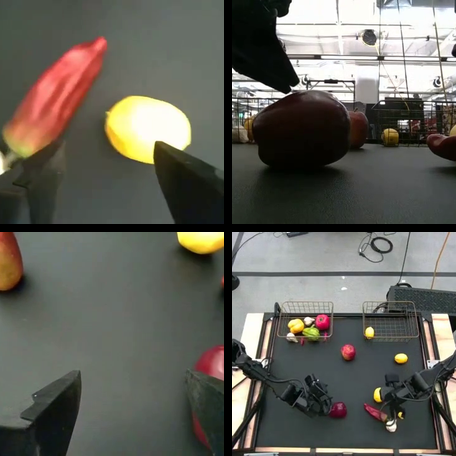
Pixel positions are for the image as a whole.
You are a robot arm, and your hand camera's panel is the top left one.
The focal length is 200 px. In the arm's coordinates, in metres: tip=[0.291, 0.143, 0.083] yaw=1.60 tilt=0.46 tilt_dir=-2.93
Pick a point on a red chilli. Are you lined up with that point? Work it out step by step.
Red chilli: at (58, 93)
Where the gripper would land: (112, 142)
Error right in the picture ≈ -0.046 m
Error up in the picture ≈ 0.040 m
Picture right, in the arm's axes = (cos(yaw), sin(yaw)) = (cos(1.60), sin(1.60)) = (-0.029, 1.000)
Picture up, in the arm's axes = (-sin(yaw), cos(yaw)) = (-1.000, -0.029)
Move = error right · picture right + error up · picture up = -0.046 · (-0.029, 1.000) + 0.040 · (-1.000, -0.029) = (-0.039, -0.047) m
New position = tip + move = (0.291, 0.143) + (-0.039, -0.047) = (0.252, 0.096) m
Length of the move = √((-0.039)² + (-0.047)²) = 0.061 m
Lined up (within 0.02 m)? 0.061 ≥ 0.02, so no
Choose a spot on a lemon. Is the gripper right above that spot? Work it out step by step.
Lemon: at (148, 127)
Where the gripper would land: (112, 142)
Error right in the picture ≈ 0.026 m
Error up in the picture ≈ 0.012 m
Picture right, in the arm's axes = (cos(yaw), sin(yaw)) = (cos(1.60), sin(1.60)) = (-0.029, 1.000)
Picture up, in the arm's axes = (-sin(yaw), cos(yaw)) = (-1.000, -0.029)
Move = error right · picture right + error up · picture up = 0.026 · (-0.029, 1.000) + 0.012 · (-1.000, -0.029) = (-0.013, 0.026) m
New position = tip + move = (0.291, 0.143) + (-0.013, 0.026) = (0.278, 0.169) m
Length of the move = √((-0.013)² + 0.026²) = 0.029 m
Lined up (within 0.02 m)? 0.029 ≥ 0.02, so no
